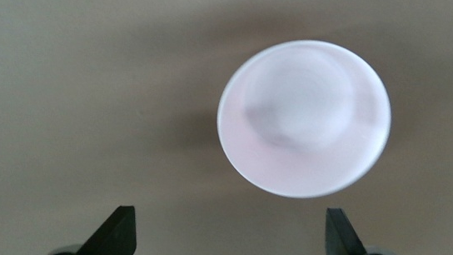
Operator: Lateral offset direction of the white bowl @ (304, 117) relative to the TCP: left or right? Tell me briefly.
Robot: For the white bowl, it's right.
Operator: Which one, up or down in the camera frame, makes the tool point straight at the white bowl? Tell me briefly.
Robot: It's up.
Operator: What's the approach-axis offset to the white bowl from the fingertips? Report lengths in mm. Tell me briefly.
Robot: 115 mm.
